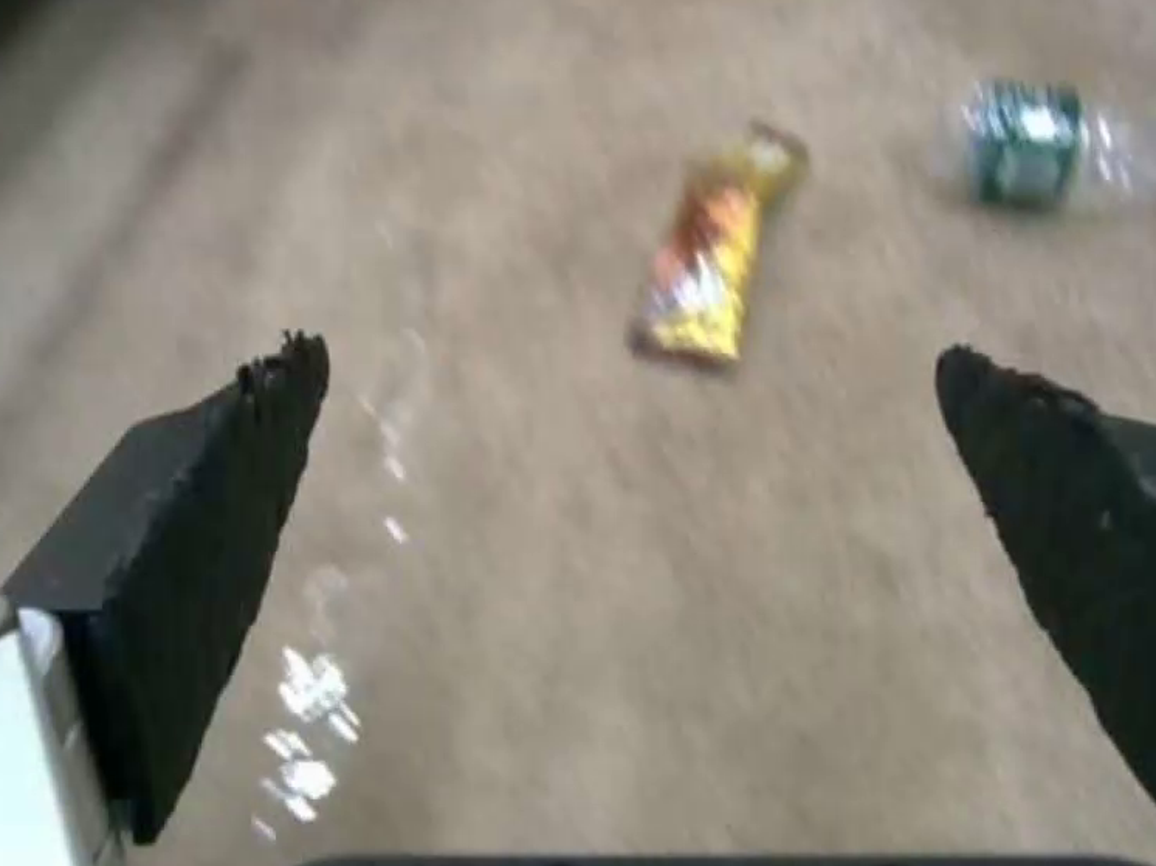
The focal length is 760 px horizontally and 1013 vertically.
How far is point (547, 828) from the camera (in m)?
0.376
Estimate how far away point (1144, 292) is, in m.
0.492
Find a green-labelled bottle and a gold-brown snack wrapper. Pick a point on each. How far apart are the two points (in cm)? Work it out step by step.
Green-labelled bottle: at (1079, 149), depth ~ 50.6 cm
Gold-brown snack wrapper: at (716, 247), depth ~ 54.0 cm
Difference in the image plane ~ 24.3 cm
Depth difference = 54.0 - 50.6 = 3.4 cm
Total distance = sqrt(difference in the image plane**2 + depth difference**2) = sqrt(24.3**2 + 3.4**2) = 24.5 cm
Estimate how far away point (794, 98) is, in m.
0.642
